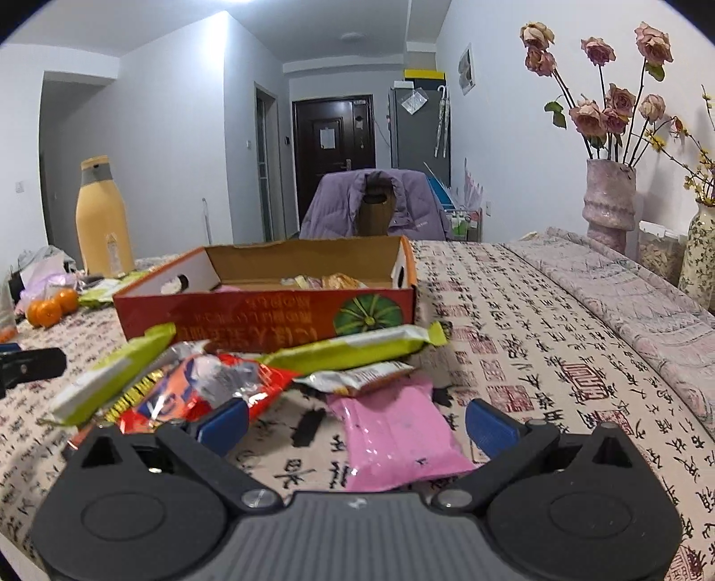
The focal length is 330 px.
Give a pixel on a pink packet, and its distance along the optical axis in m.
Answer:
[393,431], 0.185 m

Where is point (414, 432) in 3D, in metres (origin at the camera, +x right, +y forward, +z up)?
(0.032, 0.184, -0.064)

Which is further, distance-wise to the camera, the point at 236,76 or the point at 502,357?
the point at 236,76

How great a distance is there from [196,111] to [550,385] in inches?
125.37

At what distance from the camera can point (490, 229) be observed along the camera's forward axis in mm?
1799

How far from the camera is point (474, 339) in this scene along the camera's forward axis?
1.059 feet

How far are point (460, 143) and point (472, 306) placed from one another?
251.0cm

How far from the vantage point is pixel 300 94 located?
390.5 cm

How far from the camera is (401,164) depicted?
9.292ft

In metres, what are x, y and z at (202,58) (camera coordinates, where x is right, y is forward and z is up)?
(-1.394, 2.002, 2.357)

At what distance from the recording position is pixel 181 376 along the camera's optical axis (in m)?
0.20

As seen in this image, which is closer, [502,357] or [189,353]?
[189,353]

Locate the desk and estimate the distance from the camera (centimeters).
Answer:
(536, 340), 31.4 centimeters

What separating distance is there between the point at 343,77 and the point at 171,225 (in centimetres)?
316.8

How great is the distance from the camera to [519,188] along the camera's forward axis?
131.2 cm

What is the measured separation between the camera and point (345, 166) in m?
4.41

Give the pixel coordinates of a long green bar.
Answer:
[353,349]

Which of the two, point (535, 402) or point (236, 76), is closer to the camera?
point (535, 402)

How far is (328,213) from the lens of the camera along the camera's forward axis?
4.133ft

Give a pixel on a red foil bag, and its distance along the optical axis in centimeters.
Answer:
[210, 389], 18.7 centimeters

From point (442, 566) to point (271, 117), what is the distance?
14.666 feet
